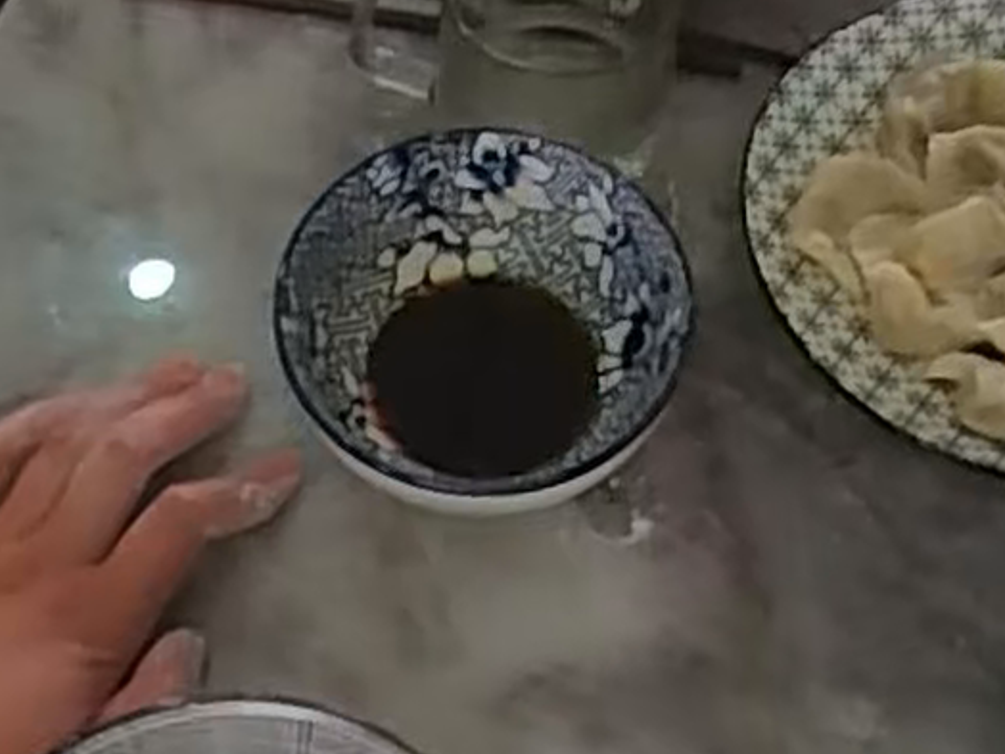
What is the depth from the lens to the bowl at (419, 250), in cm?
49.5
